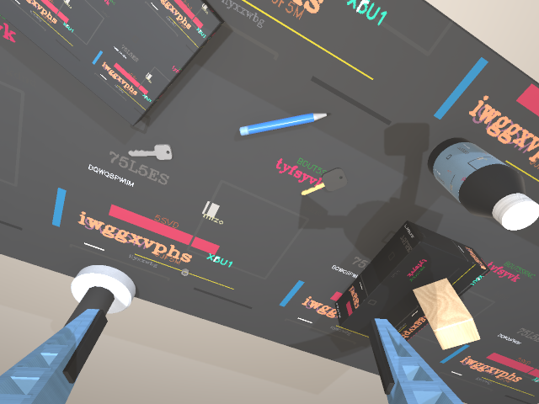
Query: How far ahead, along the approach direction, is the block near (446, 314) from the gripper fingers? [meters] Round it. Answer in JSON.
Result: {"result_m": 0.18}
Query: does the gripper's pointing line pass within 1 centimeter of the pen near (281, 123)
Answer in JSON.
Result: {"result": false}
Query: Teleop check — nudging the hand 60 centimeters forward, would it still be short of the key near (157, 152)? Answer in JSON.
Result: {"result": false}
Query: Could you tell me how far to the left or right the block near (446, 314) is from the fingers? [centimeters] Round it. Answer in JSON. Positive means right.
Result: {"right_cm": 22}
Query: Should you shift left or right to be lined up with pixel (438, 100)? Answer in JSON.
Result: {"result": "right"}
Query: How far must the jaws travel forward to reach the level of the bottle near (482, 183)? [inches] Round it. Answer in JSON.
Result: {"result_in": 7}
